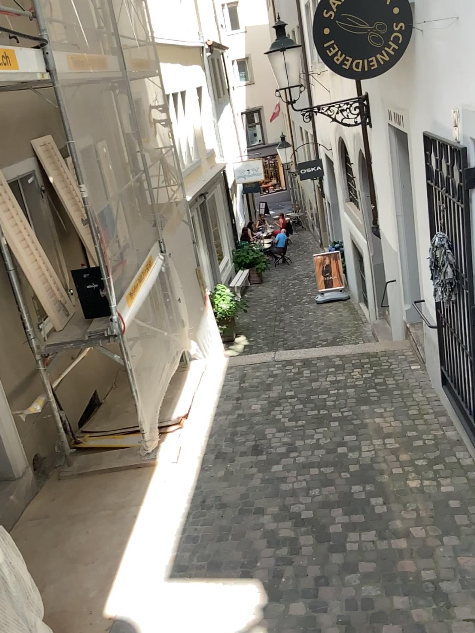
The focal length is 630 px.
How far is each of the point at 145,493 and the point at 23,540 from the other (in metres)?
0.90

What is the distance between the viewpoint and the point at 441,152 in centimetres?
416

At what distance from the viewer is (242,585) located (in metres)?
3.61

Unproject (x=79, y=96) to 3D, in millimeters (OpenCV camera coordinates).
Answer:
(-1207, -1686, 4826)

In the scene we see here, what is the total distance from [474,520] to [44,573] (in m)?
2.70

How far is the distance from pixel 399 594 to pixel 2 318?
11.3ft

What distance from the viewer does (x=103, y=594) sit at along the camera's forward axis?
12.2 feet

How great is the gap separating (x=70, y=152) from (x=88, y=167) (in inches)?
7.2

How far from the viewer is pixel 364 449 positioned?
4967mm

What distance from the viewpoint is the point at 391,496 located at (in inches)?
168

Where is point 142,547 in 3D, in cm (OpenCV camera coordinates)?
(-62, 149, 412)

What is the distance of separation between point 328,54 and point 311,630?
3295 mm

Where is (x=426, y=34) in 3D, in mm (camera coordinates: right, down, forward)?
(1172, -1749, 3855)

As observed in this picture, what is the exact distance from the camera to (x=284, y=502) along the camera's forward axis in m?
4.43

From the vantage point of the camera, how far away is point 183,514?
447 cm

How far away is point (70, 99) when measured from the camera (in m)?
4.71

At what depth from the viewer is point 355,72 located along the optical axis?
385 centimetres
